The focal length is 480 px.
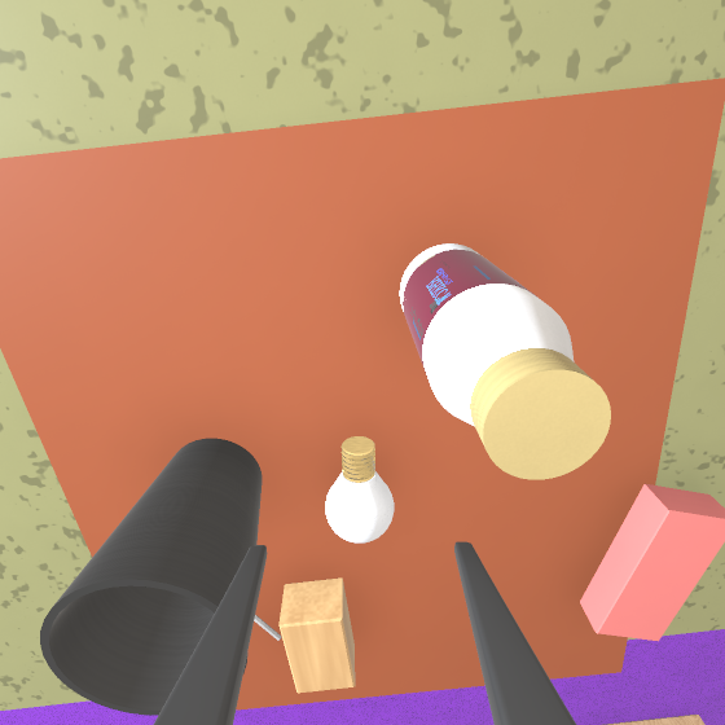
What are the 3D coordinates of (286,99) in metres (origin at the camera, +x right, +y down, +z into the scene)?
(-0.030, -0.105, 0.191)

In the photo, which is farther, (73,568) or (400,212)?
(73,568)

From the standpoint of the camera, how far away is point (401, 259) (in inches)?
8.52

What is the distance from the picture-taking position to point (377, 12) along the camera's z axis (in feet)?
0.591

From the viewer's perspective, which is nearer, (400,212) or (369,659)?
(400,212)

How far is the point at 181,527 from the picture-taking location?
0.182 meters

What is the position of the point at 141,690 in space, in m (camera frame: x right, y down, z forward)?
(-0.086, 0.128, 0.186)

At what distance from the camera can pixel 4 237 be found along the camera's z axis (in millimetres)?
207

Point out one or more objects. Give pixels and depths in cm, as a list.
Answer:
- bulb [359,495]: 23.3 cm
- block [317,635]: 27.0 cm
- bottle [502,364]: 11.6 cm
- cup [159,550]: 16.8 cm

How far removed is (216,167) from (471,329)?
0.439 feet

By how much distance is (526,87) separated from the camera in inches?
7.55

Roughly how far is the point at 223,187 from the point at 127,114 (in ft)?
0.146

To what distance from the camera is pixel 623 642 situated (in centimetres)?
32.6

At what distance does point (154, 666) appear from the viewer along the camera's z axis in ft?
0.639

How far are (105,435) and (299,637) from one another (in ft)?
0.509

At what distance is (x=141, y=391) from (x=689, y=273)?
270 millimetres

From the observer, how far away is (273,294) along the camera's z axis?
221 millimetres

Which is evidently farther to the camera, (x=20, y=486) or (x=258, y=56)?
(x=20, y=486)
